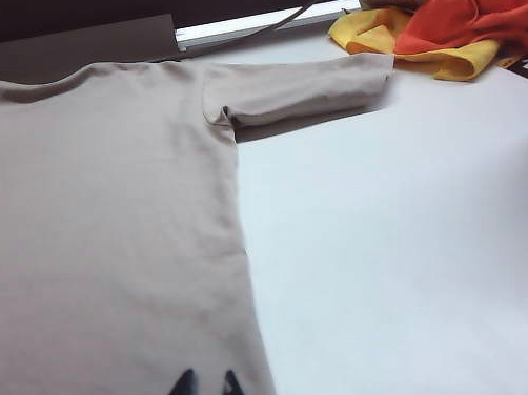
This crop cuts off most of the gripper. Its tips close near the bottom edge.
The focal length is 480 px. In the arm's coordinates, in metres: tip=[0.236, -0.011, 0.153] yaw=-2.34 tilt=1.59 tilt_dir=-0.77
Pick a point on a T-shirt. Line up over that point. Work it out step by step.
T-shirt: at (80, 275)
Going straight down, the gripper lands: below the picture
Offset right in the picture ≈ -0.146 m
Offset up in the picture ≈ 0.205 m
Picture right, in the arm's axes = (cos(yaw), sin(yaw)) = (cos(-2.34), sin(-2.34)) = (-0.696, -0.718)
Picture up, in the arm's axes = (-sin(yaw), cos(yaw)) = (0.718, -0.696)
Move = offset right * picture right + offset up * picture up = -0.146 * (-0.696, -0.718) + 0.205 * (0.718, -0.696) = (0.249, -0.038) m
New position = tip + move = (0.236, -0.011) + (0.249, -0.038) = (0.485, -0.049) m
Distance to move = sqrt(0.249^2 + (-0.038)^2) = 0.252 m
Lined up already (within 0.02 m)? 0.252 >= 0.02, so no
